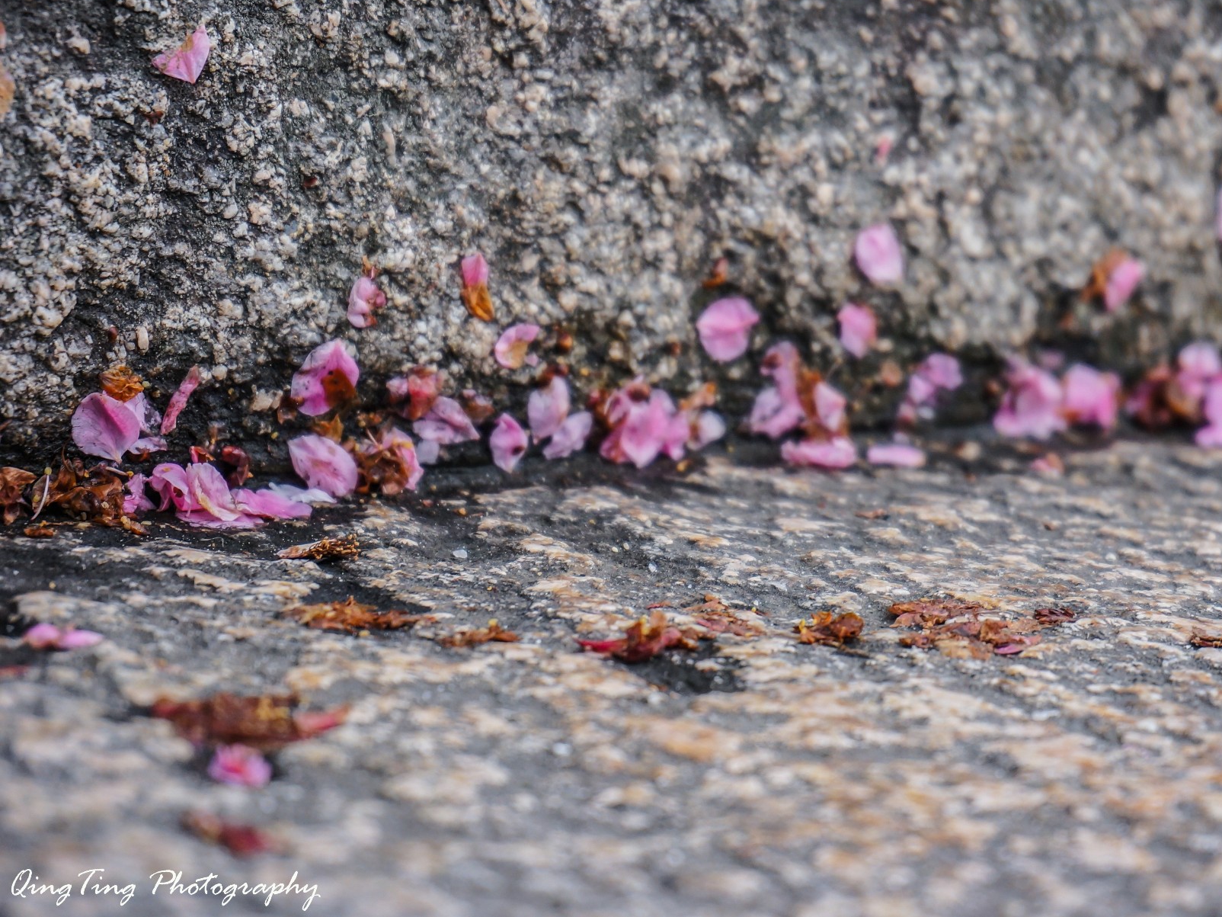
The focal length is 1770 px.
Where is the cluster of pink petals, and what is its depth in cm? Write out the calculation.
Pixel: (219, 498)
Edge pixels: (147, 482), (306, 517)
Span in the image = √((306 − 147)² + (517 − 482)²) = 163 px
Actual span ≈ 4.2 cm
Depth = focal length × actual span ÷ span in the image = 1770 × 4.2 ÷ 163 = 45.6 cm
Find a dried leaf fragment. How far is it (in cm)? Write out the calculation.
Pixel: (245, 719)
Edge pixels: (151, 713), (340, 724)
Span in the image = √((340 − 151)² + (724 − 713)²) = 189 px
Actual span ≈ 3.6 cm
Depth = focal length × actual span ÷ span in the image = 1770 × 3.6 ÷ 189 = 33.7 cm
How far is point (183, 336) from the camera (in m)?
0.463
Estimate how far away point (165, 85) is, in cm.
45.2
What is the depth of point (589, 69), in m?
0.517
